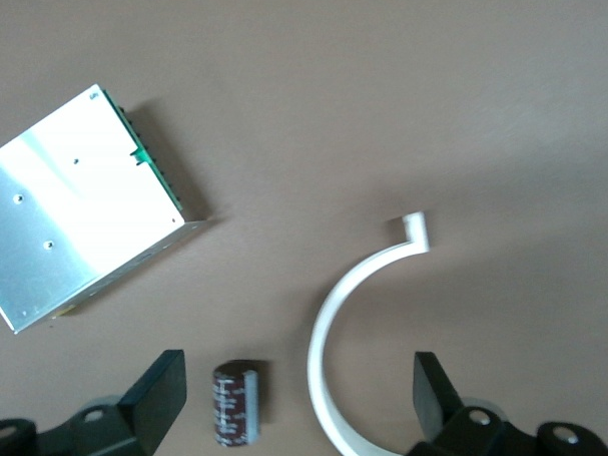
gap fingertips the silver plate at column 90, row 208	164 millimetres
the white curved strip separation from fingertips	102 millimetres
the dark striped electrolytic capacitor forward offset from the gripper tips along the gripper's pointing direction	80 millimetres
the dark striped electrolytic capacitor side relative to gripper (left/right)	left
EE-frame vertical error the dark striped electrolytic capacitor	41 millimetres down
